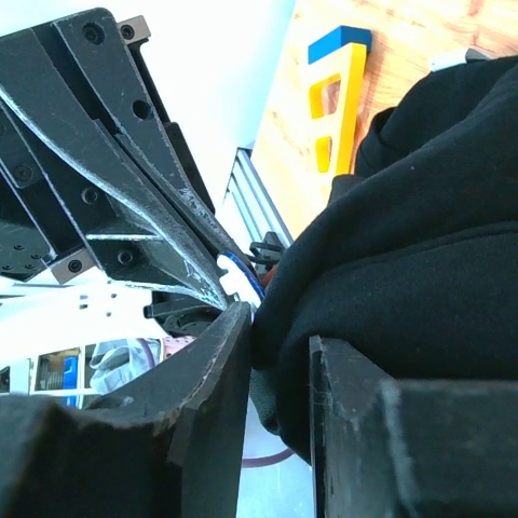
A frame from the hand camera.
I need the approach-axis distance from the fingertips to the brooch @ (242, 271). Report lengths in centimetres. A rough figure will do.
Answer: Approx. 1 centimetre
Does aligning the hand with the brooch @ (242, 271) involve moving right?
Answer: No
